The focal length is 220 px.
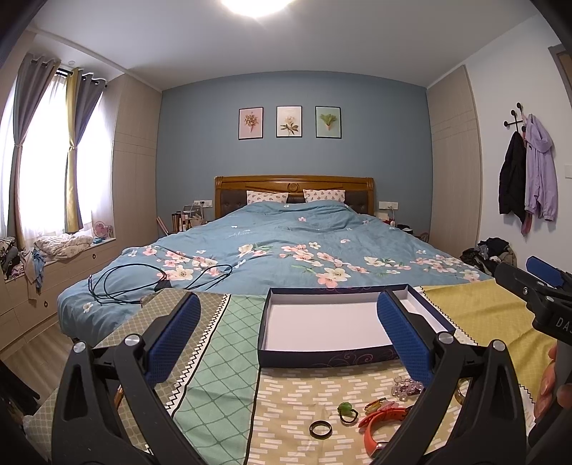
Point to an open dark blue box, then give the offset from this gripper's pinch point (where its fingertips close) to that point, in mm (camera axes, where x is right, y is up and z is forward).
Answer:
(324, 352), offset (45, -118, 111)

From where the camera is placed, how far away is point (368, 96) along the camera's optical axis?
86.69 inches

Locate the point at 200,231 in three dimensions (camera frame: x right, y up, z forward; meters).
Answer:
(-0.592, -0.006, 1.402)

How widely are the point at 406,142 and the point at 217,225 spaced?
233.1 cm

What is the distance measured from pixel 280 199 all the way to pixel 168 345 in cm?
223.1

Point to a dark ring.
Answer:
[321, 428]

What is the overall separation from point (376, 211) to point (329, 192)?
0.686 meters

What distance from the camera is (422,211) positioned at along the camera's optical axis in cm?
242.2

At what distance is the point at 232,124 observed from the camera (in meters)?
2.373

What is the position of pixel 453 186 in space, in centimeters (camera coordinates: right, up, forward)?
(182.7, 48.9, 190.7)

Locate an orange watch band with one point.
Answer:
(379, 426)

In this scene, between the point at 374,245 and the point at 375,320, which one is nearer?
the point at 375,320

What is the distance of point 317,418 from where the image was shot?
165 mm

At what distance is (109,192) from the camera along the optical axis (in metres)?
1.749

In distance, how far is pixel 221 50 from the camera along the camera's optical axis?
163.2 cm

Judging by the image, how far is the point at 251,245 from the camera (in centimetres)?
102.9

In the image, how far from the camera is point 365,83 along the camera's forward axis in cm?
216.9

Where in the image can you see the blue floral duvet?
(304, 250)

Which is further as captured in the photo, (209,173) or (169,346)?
(209,173)

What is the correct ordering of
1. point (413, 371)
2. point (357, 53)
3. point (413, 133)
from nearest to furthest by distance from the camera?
point (413, 371), point (357, 53), point (413, 133)

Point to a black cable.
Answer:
[150, 283]

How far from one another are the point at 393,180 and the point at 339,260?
1906mm

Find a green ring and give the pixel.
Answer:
(347, 410)
